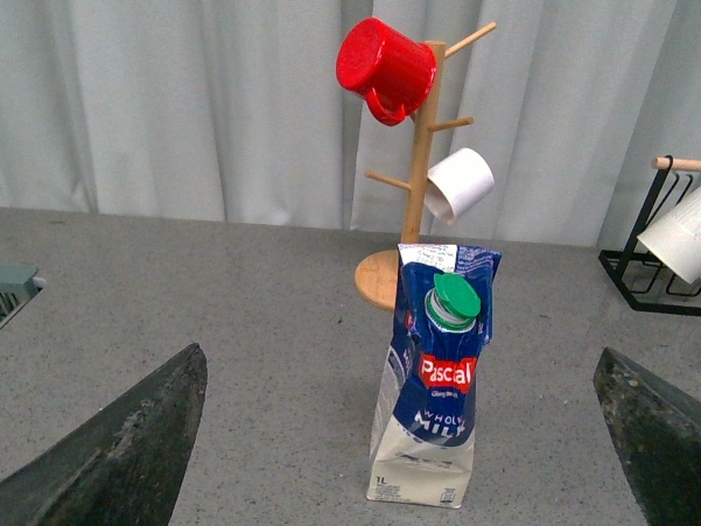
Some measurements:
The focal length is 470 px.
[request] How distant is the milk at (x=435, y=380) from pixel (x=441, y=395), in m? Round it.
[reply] Estimated: 0.01 m.
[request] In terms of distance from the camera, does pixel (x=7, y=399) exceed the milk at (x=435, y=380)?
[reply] yes
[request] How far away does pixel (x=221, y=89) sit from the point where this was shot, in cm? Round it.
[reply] It's roughly 65 cm from the lens.
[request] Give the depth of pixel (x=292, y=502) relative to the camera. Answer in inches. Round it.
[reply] The camera is 14 in from pixel (x=292, y=502).
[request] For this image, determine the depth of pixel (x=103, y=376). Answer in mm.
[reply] The depth is 452 mm.
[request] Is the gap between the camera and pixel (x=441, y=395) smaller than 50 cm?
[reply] yes
